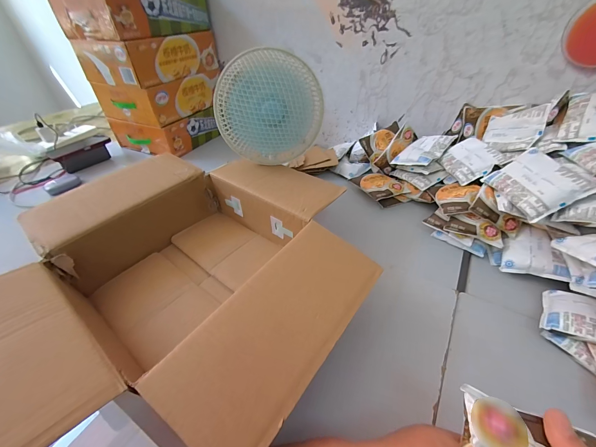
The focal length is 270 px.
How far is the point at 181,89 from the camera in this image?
81.8 centimetres

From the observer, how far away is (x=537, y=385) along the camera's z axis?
0.362 metres

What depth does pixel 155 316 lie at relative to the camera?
425 millimetres

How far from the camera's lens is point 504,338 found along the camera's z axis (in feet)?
1.312

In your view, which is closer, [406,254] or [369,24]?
[406,254]

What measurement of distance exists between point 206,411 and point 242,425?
36 millimetres

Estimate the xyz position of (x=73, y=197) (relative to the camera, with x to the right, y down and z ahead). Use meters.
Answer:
(-0.394, -0.045, 0.468)

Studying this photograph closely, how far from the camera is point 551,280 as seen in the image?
44.5 cm

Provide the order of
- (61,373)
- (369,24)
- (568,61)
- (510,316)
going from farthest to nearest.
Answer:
(369,24)
(568,61)
(510,316)
(61,373)

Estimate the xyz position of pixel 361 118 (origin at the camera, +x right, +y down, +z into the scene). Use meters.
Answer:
(0.187, -0.310, 0.783)

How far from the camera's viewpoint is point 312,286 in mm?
346

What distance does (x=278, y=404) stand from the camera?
25.4cm

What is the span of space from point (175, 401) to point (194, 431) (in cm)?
3.2

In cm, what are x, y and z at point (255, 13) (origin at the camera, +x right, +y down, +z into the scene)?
(-11.8, -59.0, 74.8)

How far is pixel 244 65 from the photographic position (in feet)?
1.562

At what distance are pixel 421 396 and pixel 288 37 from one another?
86.4cm

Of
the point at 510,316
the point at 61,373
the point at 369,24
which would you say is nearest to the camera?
the point at 61,373

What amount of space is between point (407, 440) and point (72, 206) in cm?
56.6

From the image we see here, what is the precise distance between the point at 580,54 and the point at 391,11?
37.6 centimetres

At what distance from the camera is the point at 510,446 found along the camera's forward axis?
208 mm

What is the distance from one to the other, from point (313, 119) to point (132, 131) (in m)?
0.663

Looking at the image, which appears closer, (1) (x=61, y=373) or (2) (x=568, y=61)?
(1) (x=61, y=373)

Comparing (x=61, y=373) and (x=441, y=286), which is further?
(x=441, y=286)
